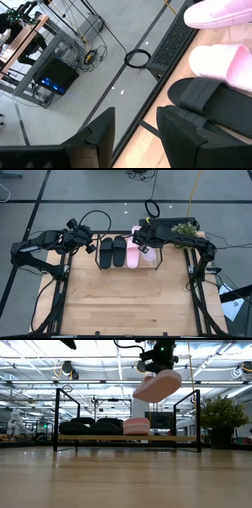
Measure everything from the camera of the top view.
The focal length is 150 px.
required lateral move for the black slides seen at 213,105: right
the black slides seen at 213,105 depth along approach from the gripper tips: 215 mm
